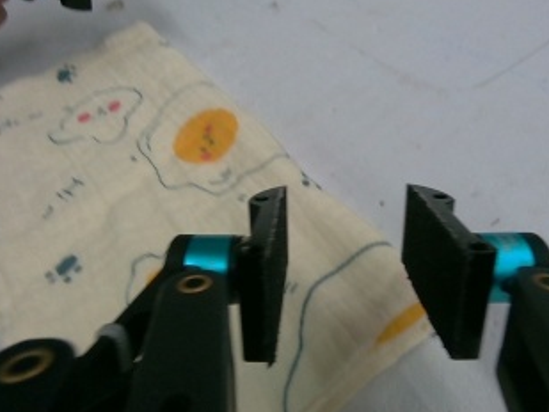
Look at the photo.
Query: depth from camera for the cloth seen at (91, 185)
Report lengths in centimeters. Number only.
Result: 21.4
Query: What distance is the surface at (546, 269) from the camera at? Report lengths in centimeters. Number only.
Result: 6.7
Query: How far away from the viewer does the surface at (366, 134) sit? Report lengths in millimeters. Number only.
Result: 184
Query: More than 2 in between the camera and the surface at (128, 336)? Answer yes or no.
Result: Yes.
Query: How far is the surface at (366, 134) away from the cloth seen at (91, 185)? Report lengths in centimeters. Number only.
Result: 14.7
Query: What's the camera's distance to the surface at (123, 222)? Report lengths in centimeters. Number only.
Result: 19.1
